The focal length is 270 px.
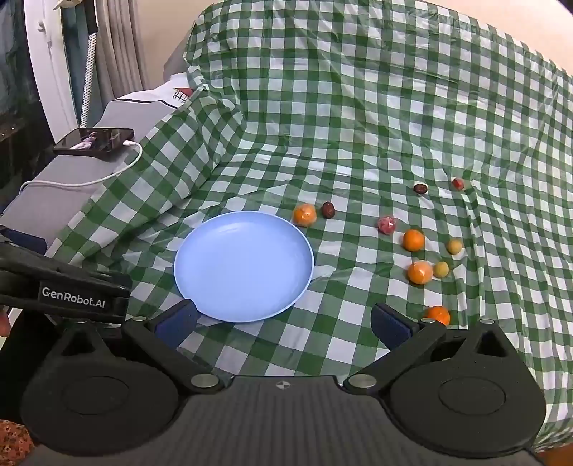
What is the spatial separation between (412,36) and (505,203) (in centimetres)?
47.2

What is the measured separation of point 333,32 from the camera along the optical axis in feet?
1.643

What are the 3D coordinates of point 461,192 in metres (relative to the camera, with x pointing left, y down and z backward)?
(-0.420, -0.112, -0.528)

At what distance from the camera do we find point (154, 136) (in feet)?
1.396

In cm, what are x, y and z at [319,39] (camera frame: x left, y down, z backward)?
(-8.7, -48.5, -51.5)

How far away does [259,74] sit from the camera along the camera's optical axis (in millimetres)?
578

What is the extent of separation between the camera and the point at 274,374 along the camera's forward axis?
289mm

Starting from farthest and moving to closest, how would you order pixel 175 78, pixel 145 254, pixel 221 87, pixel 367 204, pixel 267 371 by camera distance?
pixel 221 87 → pixel 175 78 → pixel 367 204 → pixel 145 254 → pixel 267 371

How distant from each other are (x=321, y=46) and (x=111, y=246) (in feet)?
2.014

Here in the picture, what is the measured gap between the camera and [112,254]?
1.143 feet

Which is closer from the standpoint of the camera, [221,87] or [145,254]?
[145,254]

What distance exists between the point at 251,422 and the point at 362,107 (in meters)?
0.655

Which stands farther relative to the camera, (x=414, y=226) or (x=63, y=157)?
(x=414, y=226)

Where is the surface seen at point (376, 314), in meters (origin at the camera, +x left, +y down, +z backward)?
(-0.046, 0.037, -0.124)

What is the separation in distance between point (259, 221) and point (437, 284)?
312 mm

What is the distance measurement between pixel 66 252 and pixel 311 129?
0.575 metres

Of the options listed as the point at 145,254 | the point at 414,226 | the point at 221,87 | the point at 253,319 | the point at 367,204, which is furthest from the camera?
the point at 221,87

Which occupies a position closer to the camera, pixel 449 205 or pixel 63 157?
pixel 63 157

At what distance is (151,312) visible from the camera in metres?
0.328

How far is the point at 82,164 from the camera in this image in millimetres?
321

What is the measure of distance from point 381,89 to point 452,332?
2.124ft

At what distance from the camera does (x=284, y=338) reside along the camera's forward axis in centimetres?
32.4

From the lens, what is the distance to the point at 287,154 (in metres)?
0.618
